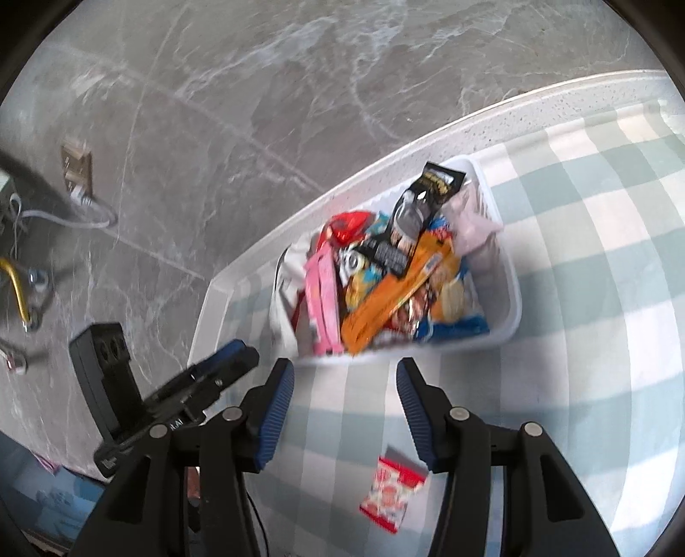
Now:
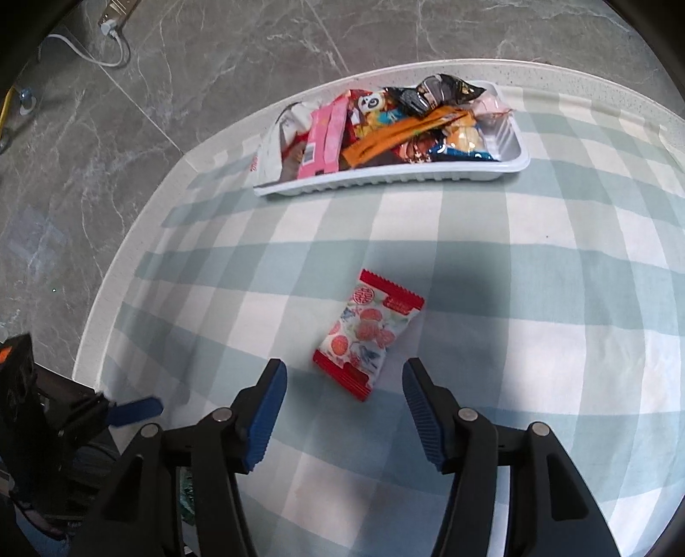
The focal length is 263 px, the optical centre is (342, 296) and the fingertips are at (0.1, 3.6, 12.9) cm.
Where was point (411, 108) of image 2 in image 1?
[390, 269]
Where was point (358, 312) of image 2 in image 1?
[381, 489]
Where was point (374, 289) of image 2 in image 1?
[390, 471]
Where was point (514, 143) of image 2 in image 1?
[504, 287]
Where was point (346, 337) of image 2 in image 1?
[375, 504]
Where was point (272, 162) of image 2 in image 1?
[286, 334]
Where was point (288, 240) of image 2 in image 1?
[324, 408]
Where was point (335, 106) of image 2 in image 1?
[321, 263]
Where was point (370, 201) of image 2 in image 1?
[379, 372]
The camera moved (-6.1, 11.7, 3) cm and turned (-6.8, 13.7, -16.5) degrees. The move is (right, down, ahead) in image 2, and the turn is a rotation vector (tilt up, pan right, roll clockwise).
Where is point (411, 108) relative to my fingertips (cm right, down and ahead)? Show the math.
In image 1: (390, 269)
Lens distortion: too large to triangulate
Depth ≈ 17.7 cm
Right of the camera ≈ 5.9 cm
Down from the camera ≈ -16.0 cm
From the fingertips = (right, down, depth) − fingertips = (5.9, -16.0, 17.7) − (0.1, 3.6, 12.9) = (5.8, -19.6, 4.8) cm
Between the fingers? no
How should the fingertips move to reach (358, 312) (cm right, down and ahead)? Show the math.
In image 1: (381, 489)
Lens distortion: too large to triangulate
Depth ≈ 14.6 cm
Right of the camera = (x − centre x) × depth ÷ focal length = (358 − 342) × 14.6 ÷ 263 = 0.9 cm
Down from the camera = (y − centre y) × depth ÷ focal length = (312 − 296) × 14.6 ÷ 263 = 0.9 cm
From the fingertips = (right, down, depth) − fingertips = (0.9, 0.9, 14.6) − (0.1, 3.6, 12.9) = (0.8, -2.7, 1.7) cm
Between the fingers? no
